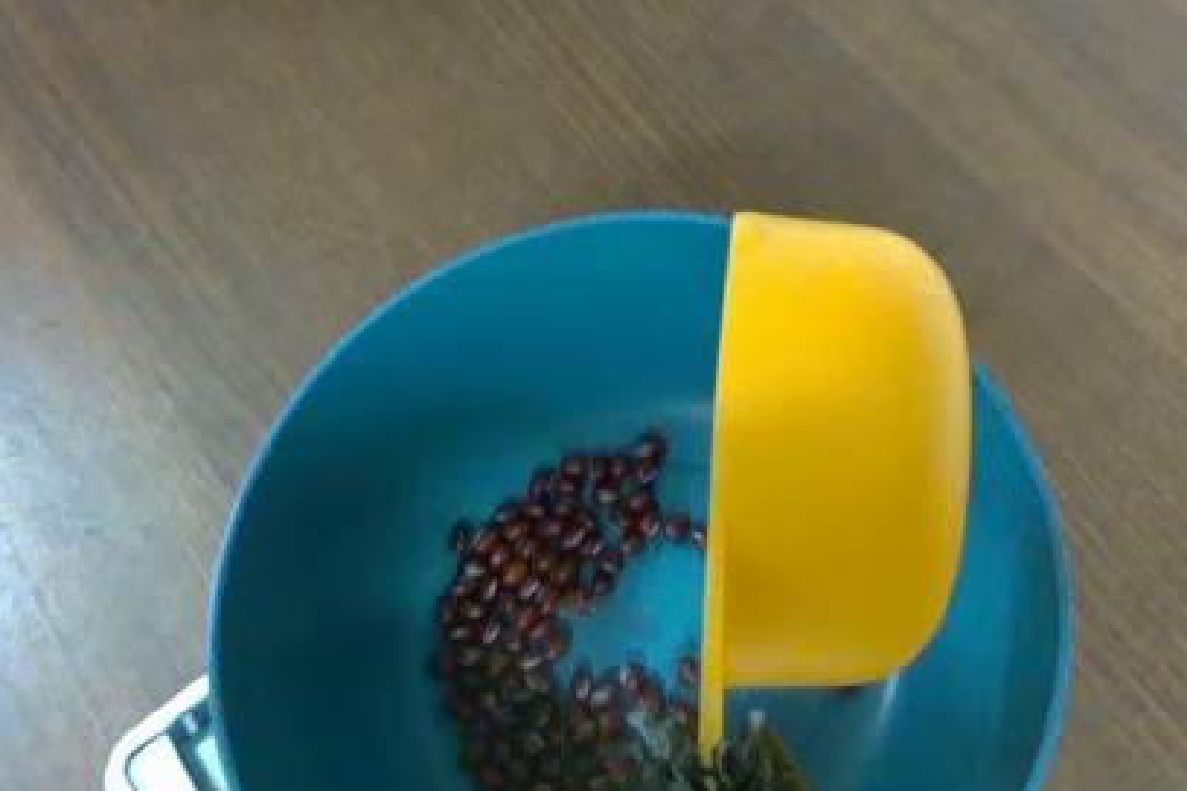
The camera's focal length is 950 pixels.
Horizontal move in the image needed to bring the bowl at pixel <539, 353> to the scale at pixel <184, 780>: left.
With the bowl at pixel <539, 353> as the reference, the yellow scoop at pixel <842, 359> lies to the right in the picture.
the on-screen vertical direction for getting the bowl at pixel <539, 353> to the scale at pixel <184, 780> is down
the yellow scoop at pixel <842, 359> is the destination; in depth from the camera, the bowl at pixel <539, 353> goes closer
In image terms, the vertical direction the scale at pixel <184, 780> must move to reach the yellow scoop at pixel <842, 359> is up.
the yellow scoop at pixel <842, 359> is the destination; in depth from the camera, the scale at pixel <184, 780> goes closer
